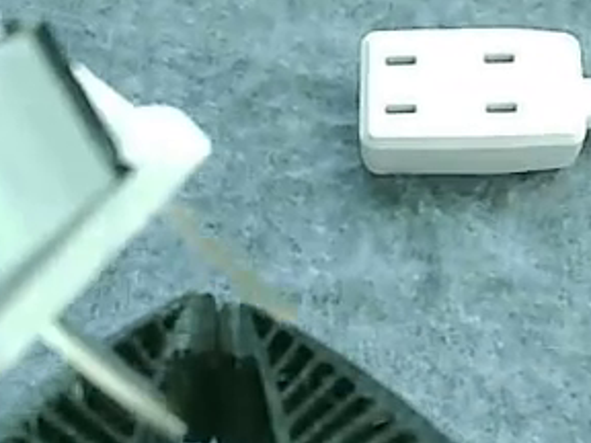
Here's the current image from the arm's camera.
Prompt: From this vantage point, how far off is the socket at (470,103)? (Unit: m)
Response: The camera is 0.202 meters from the socket at (470,103).

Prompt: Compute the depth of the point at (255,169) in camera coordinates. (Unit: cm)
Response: It's about 22.6 centimeters away.

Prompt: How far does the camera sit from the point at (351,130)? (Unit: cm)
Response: I'd estimate 22.6 centimeters.

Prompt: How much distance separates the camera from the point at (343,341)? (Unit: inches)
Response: 8.1 inches.

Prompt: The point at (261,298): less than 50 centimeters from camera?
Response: Yes.

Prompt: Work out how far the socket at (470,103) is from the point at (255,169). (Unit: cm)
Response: It's about 5.6 centimeters.

